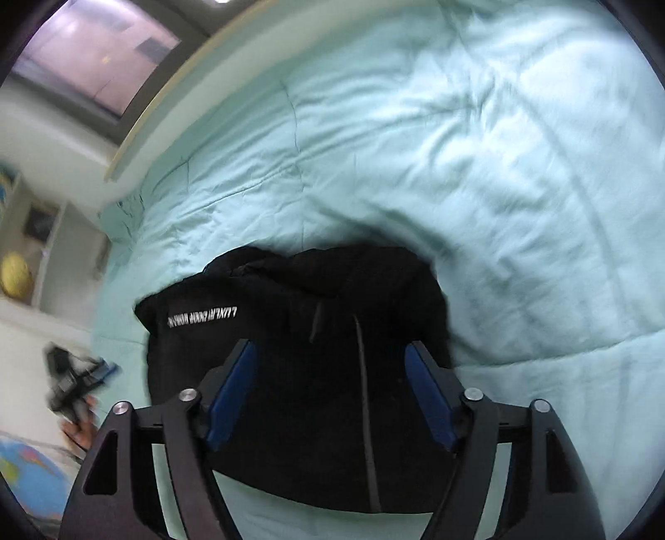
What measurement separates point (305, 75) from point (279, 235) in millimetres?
358

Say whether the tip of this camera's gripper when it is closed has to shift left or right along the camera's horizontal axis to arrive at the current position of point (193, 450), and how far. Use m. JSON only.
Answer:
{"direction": "left", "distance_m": 0.037}

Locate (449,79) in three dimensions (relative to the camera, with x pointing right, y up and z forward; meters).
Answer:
(0.178, 0.295, 0.270)

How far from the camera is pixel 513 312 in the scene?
186mm

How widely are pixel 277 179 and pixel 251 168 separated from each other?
0.301 feet

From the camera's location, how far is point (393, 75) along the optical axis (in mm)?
328

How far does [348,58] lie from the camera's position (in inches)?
14.27

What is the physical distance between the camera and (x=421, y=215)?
258mm

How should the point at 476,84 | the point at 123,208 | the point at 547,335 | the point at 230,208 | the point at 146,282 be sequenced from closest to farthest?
the point at 547,335
the point at 476,84
the point at 230,208
the point at 146,282
the point at 123,208

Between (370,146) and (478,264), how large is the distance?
218 millimetres

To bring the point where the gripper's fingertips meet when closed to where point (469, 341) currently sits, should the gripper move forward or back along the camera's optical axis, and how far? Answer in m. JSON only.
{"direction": "forward", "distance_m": 0.081}

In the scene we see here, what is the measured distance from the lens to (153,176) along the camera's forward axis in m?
0.705

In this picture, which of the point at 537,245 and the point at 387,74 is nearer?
the point at 537,245

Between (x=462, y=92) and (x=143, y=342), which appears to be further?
(x=143, y=342)

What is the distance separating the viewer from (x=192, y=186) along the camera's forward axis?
571 millimetres

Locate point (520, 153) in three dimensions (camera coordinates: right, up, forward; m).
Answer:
(0.196, 0.125, 0.188)

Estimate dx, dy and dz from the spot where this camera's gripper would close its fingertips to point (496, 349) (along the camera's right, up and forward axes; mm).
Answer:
(150, -32, 62)

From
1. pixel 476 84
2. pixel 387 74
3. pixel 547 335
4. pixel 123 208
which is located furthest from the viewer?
pixel 123 208

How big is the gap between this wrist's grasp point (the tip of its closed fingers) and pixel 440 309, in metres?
0.135

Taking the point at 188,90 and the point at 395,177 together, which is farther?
the point at 188,90

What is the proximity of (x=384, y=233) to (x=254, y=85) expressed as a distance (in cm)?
53.0

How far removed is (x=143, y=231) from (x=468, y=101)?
970 mm

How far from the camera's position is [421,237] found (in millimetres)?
255

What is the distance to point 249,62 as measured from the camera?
46.0 centimetres

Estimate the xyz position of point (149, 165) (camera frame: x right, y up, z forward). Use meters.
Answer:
(-0.707, 0.423, 0.745)

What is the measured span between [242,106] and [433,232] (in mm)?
543

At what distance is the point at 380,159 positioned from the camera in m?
0.307
